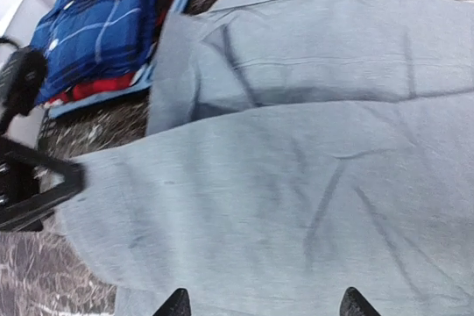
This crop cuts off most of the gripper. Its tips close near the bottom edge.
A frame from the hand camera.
left or right for the dark blue plaid shirt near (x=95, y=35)
left
left or right for the grey cloth near (x=388, y=185)
right
how far till the fingertips are even with the grey cloth near (x=388, y=185)
[mm] No need to be exact.
112 millimetres
Is the dark blue plaid shirt beyond where the jaws end up after a 100 millimetres advance along their pointing direction?
yep
Vertically, in the gripper's view, how far is the dark blue plaid shirt from the jaws' center line (mm)? No need to be exact.
81 millimetres up
